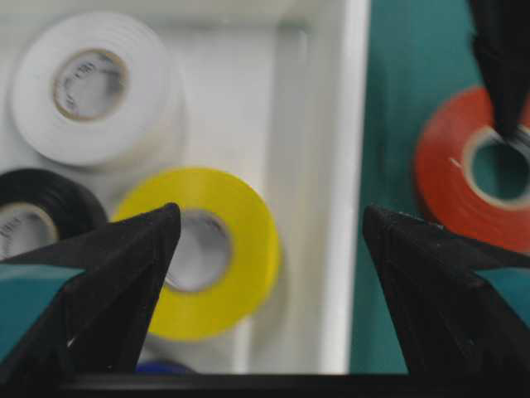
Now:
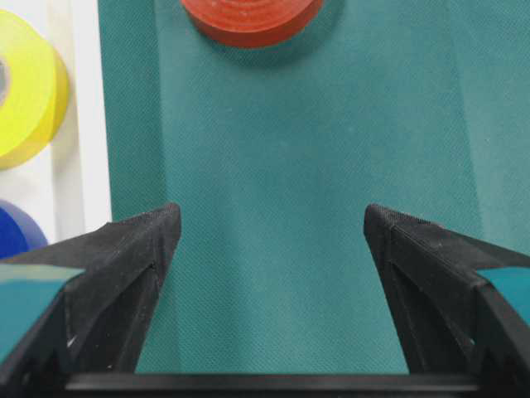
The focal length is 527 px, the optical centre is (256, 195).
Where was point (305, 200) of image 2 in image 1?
out of view
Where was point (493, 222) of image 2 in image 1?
out of view
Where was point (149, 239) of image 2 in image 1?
on the gripper
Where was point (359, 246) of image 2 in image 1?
out of view
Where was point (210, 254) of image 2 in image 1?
out of view
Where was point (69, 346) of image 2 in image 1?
on the gripper
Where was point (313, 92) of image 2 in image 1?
out of view
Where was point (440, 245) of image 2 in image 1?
on the gripper
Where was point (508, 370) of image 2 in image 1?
on the gripper
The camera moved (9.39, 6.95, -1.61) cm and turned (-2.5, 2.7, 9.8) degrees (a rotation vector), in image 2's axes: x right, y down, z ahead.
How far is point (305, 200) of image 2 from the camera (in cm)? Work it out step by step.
Same point in image 1: out of view, so can't triangulate
Depth by eye ≈ 23.8 cm
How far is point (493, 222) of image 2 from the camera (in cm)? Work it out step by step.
Same point in image 1: out of view, so can't triangulate
Depth by eye ≈ 22.9 cm
